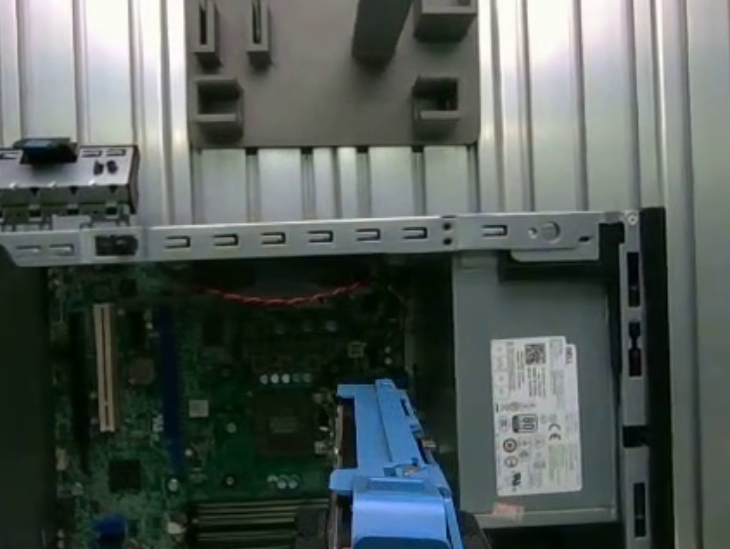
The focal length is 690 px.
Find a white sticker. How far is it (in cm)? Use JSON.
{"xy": [535, 395], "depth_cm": 33.8}
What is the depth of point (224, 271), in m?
0.331
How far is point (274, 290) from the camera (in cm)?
33.0
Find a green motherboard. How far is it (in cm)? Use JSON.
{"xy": [194, 383], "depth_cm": 47.1}
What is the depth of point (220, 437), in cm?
47.2
